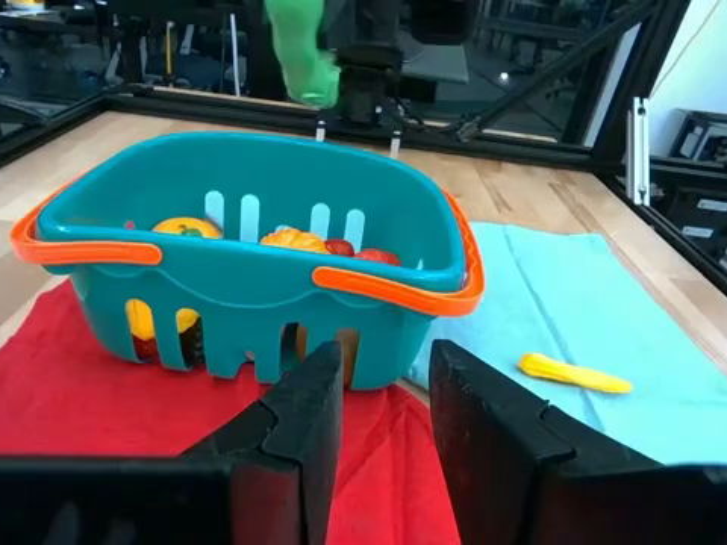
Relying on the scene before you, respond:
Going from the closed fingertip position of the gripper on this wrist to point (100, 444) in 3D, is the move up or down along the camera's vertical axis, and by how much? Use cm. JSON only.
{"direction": "down", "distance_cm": 6.4}

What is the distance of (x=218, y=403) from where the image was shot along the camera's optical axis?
266 millimetres

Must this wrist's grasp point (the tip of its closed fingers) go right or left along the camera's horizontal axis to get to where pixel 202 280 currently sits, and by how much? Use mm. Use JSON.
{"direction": "left", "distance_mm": 80}

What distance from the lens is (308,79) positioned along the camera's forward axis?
0.27 m

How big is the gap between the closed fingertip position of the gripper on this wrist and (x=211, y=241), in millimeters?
132

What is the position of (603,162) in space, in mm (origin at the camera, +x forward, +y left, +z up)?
(741, -355, 163)

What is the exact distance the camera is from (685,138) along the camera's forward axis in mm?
3612

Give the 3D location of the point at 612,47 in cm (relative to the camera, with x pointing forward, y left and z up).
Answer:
(70.2, -34.9, 31.6)

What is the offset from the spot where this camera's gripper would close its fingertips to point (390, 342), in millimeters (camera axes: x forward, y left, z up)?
(145, -8, -16)

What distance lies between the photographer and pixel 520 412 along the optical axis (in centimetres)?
7.1

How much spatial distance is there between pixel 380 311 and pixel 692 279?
0.41 m

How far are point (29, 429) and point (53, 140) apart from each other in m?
0.46

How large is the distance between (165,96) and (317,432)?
2.610 ft

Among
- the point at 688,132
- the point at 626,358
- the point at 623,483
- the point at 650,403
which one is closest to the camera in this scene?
the point at 623,483

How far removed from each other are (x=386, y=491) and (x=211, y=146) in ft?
0.83

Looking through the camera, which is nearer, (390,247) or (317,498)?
(317,498)

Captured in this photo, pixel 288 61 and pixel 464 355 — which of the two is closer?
pixel 464 355

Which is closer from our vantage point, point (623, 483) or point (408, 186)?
point (623, 483)

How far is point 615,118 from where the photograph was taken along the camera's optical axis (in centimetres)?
70.7

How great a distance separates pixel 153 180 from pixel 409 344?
21.0cm

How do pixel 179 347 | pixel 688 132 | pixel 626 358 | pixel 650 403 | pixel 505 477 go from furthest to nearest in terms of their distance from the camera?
1. pixel 688 132
2. pixel 626 358
3. pixel 650 403
4. pixel 179 347
5. pixel 505 477

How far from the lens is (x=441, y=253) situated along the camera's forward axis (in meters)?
0.29

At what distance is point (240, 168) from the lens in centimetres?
35.4

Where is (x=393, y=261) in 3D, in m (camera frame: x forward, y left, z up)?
(0.349, -0.020, 0.008)

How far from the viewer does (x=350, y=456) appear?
250mm

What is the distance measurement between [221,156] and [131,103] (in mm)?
458

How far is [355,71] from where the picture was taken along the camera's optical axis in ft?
2.21
